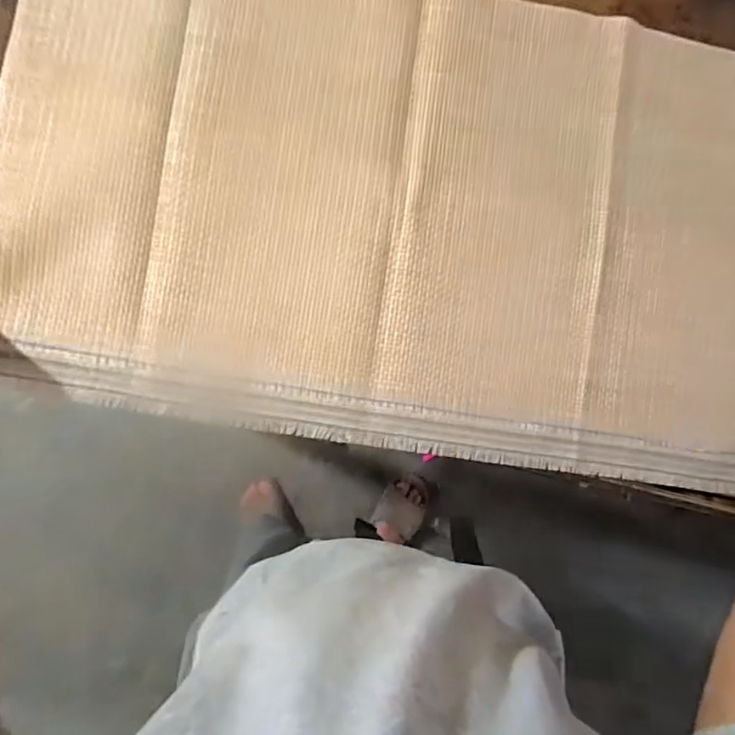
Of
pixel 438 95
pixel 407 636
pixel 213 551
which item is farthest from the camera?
pixel 213 551

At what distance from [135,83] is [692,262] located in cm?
55.0

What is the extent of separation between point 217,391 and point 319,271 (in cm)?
14.3

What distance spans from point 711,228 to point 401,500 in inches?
38.82

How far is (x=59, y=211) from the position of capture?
567 mm

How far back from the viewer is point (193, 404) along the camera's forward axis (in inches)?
22.23

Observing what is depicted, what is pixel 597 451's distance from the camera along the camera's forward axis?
590 mm

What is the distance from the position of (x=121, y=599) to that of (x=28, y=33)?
1.314m

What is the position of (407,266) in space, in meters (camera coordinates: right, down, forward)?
(0.040, -0.089, 0.598)

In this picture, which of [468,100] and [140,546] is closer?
[468,100]

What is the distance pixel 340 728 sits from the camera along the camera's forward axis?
28.2 cm

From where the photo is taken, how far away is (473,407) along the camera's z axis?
1.926 feet

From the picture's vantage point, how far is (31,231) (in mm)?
565

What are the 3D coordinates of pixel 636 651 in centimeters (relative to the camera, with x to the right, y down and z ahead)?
(64.4, 68.2, 136.0)

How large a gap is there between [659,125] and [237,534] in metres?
1.295

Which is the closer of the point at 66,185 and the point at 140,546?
the point at 66,185

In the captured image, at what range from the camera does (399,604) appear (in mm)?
423

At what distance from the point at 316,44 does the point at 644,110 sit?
32.5cm

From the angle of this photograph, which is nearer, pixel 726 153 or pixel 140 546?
pixel 726 153

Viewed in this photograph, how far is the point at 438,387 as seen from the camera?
0.586 m

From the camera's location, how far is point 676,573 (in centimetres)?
132.3

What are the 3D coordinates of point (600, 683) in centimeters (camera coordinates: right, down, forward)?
(57.0, 77.7, 138.9)

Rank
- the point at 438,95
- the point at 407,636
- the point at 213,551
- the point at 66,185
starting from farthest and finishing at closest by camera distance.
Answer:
the point at 213,551, the point at 438,95, the point at 66,185, the point at 407,636
